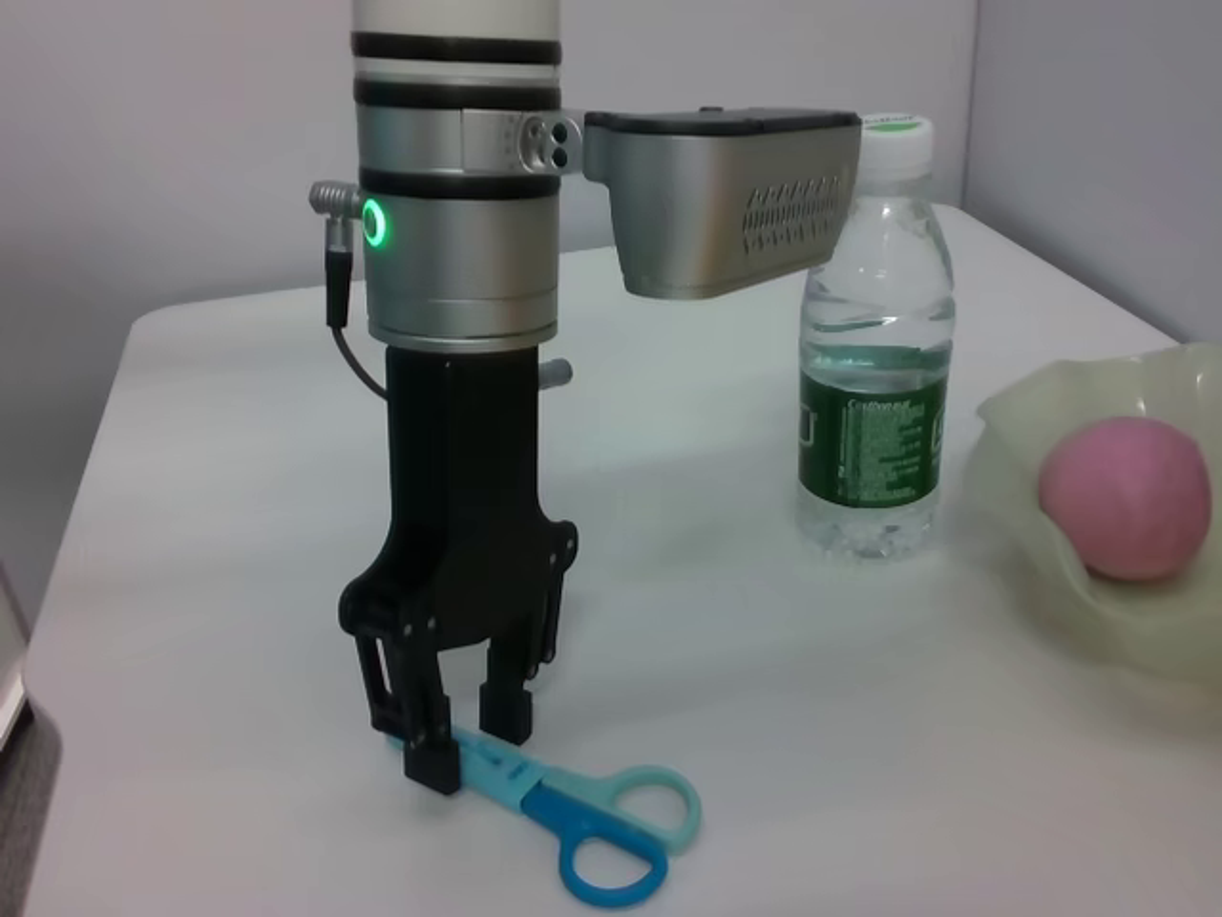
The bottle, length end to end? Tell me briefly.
around 181 millimeters
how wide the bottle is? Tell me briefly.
I'd estimate 59 millimeters.
